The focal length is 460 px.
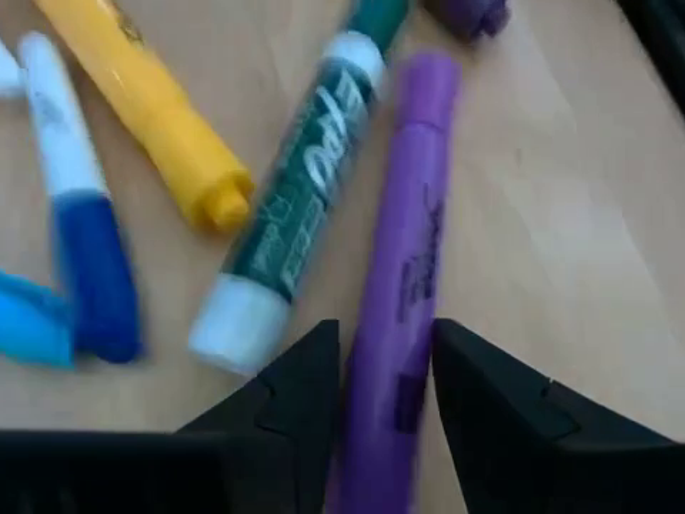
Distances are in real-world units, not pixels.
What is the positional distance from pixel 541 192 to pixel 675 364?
0.06m

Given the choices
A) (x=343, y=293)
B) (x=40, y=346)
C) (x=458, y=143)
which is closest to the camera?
(x=40, y=346)

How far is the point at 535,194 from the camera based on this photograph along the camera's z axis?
13.9cm

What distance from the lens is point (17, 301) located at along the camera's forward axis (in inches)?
3.58

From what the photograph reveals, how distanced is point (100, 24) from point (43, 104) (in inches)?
0.90

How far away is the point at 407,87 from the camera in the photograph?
127mm

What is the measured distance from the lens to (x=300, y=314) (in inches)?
4.35

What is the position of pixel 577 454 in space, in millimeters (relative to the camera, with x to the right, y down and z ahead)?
(24, 20, 48)

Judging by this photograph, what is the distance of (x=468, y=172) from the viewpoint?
0.446ft

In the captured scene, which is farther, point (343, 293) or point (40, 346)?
point (343, 293)

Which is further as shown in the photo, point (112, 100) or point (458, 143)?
point (458, 143)

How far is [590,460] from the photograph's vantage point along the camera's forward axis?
4.5 cm

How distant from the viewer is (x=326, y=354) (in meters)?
0.09

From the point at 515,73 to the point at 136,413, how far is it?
149 millimetres

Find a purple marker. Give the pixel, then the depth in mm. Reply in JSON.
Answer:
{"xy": [408, 200], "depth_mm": 107}

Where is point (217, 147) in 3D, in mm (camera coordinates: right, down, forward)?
(-28, -25, 104)

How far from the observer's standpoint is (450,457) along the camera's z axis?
0.267 feet

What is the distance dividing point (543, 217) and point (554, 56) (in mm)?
64
